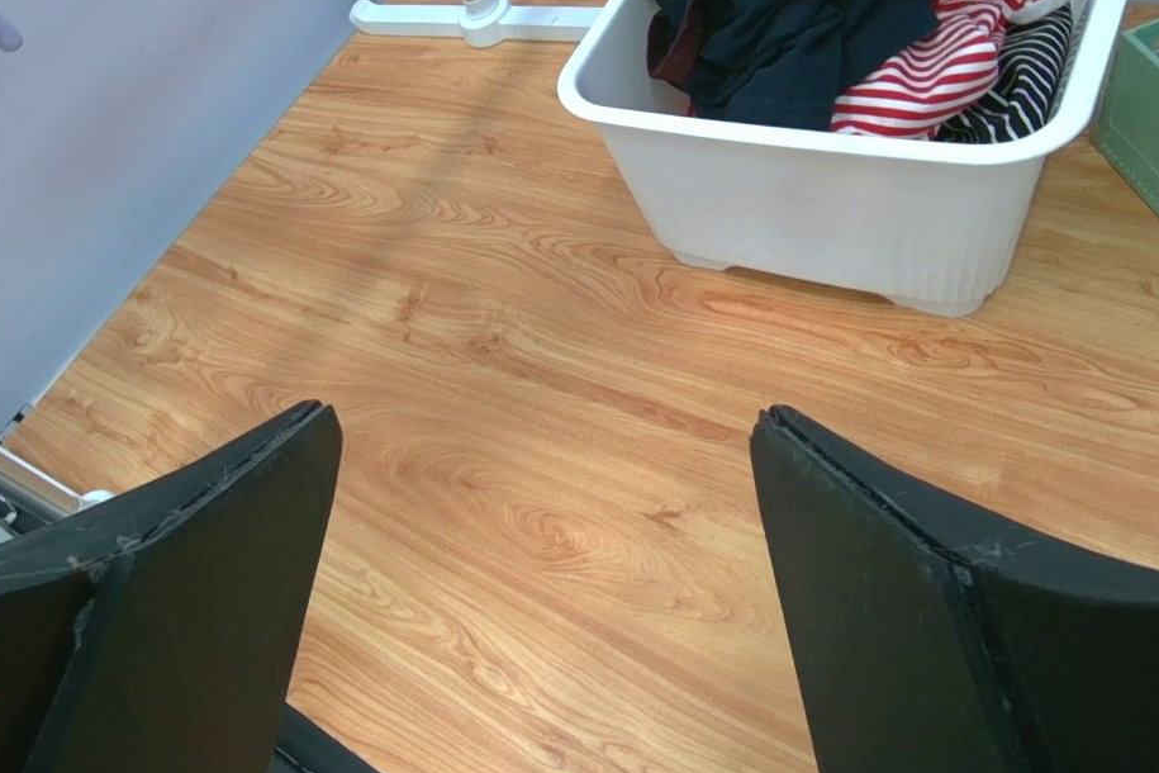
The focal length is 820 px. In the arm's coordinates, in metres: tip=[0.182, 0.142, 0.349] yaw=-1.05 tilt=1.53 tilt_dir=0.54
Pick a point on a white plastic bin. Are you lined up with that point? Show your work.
White plastic bin: at (870, 213)
Going straight down, the gripper lands at: (758, 750)
Error right in the image ≈ 0.108 m
Error up in the image ≈ 0.235 m
Image right, in the arm's axes = (cos(yaw), sin(yaw)) = (cos(-1.05), sin(-1.05)) = (0.498, -0.867)
Image up, in the arm's axes = (-sin(yaw), cos(yaw)) = (0.867, 0.498)
Move = error right × image right + error up × image up = 0.108 × (0.498, -0.867) + 0.235 × (0.867, 0.498) = (0.258, 0.023) m
Target = tip + move = (0.182, 0.142) + (0.258, 0.023) = (0.440, 0.165) m
Distance to move = √(0.258² + 0.023²) = 0.259 m
Lined up (within 0.02 m)? 0.259 ≥ 0.02, so no
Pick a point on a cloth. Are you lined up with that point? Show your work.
Cloth: at (1011, 112)
Going straight down, the gripper lands at: (758, 750)
Error right in the image ≈ 0.197 m
Error up in the image ≈ 0.294 m
Image right, in the arm's axes = (cos(yaw), sin(yaw)) = (cos(-1.05), sin(-1.05)) = (0.498, -0.867)
Image up, in the arm's axes = (-sin(yaw), cos(yaw)) = (0.867, 0.498)
Move = error right × image right + error up × image up = 0.197 × (0.498, -0.867) + 0.294 × (0.867, 0.498) = (0.353, -0.024) m
Target = tip + move = (0.182, 0.142) + (0.353, -0.024) = (0.535, 0.118) m
Distance to move = √(0.353² + (-0.024)²) = 0.354 m
Lined up (within 0.02 m)? 0.354 ≥ 0.02, so no
